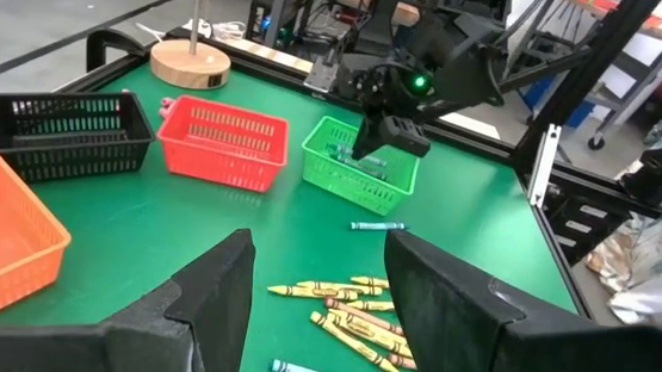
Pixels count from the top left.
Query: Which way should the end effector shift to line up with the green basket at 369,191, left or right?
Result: Right.
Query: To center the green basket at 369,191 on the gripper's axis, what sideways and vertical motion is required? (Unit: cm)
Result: 10.1 centimetres to the right, then 12.9 centimetres down.
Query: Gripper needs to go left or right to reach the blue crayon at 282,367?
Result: Left.
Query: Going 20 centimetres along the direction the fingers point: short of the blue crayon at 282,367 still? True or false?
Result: False.
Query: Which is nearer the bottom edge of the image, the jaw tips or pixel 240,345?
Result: Pixel 240,345.
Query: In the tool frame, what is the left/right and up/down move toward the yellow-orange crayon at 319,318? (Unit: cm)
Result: 2.3 centimetres to the right, then 19.1 centimetres down.
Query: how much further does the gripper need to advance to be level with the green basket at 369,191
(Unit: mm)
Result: Approximately 375 millimetres.
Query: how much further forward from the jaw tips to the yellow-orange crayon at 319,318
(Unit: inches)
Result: Approximately 8.0 inches.
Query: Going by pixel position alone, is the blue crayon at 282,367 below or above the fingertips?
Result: Below.
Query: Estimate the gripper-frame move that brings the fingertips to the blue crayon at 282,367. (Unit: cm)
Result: 1.2 centimetres to the left, then 19.8 centimetres down, then 15.0 centimetres forward.
